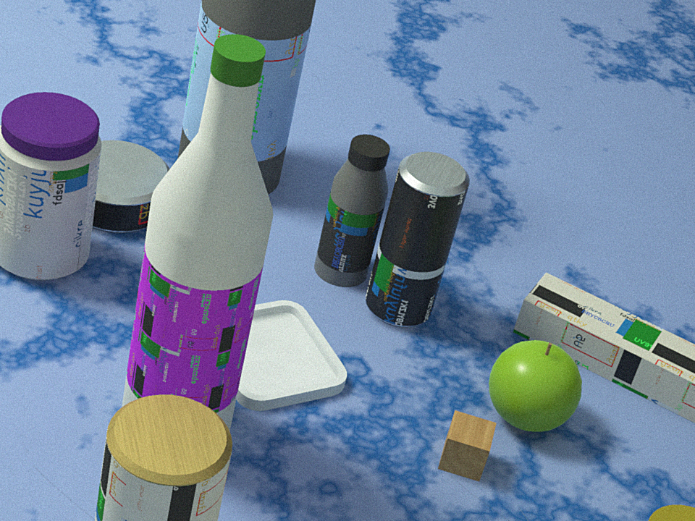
A straight line from the bottle at (205, 248) to the jar at (47, 184) would be 21.4 cm long.
The camera is separated from the point at (30, 212) by 113.4 cm.
Between the jar at (47, 184) and the bottle at (205, 248), the one lying at greater depth is the jar.
The cube at (467, 446) sits 108.5 cm from the camera.
Between the cube at (467, 446) and the point at (43, 122), the distance is 37.5 cm.
Looking through the camera, the point at (399, 199) is about 115.4 cm away.
